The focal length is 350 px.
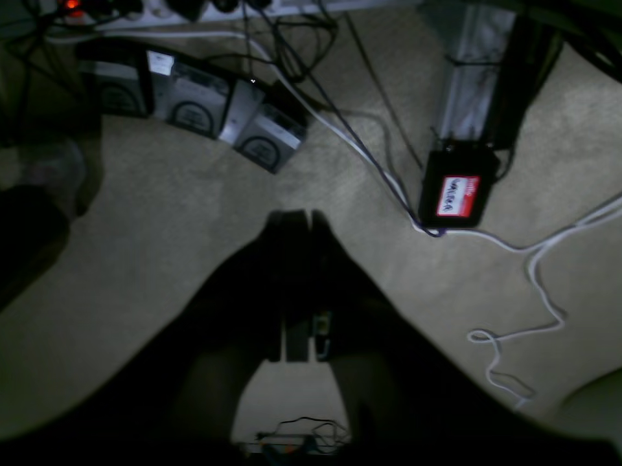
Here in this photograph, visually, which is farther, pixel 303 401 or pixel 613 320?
pixel 303 401

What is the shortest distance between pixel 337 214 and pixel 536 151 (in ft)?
1.162

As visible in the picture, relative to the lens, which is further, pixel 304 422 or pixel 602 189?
pixel 304 422

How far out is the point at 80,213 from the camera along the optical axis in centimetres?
75.0

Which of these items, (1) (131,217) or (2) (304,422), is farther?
(2) (304,422)

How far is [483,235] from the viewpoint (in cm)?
72.3

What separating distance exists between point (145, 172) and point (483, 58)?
1.948ft

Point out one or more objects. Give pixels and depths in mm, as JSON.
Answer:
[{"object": "carpeted floor", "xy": [162, 246], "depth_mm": 797}]

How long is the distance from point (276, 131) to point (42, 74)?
0.398m

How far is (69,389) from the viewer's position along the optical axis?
4.145ft

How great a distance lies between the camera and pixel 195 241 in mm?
782

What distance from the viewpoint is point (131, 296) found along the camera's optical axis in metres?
0.915

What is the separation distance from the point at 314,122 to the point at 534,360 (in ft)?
2.845

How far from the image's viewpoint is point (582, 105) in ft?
1.818

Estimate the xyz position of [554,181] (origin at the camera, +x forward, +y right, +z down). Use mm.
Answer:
(636, 424, -90)

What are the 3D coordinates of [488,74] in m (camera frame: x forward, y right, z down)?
(0.468, 0.229, -0.205)

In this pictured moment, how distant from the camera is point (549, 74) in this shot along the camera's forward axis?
0.531 m

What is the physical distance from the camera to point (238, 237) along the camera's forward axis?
0.764 m
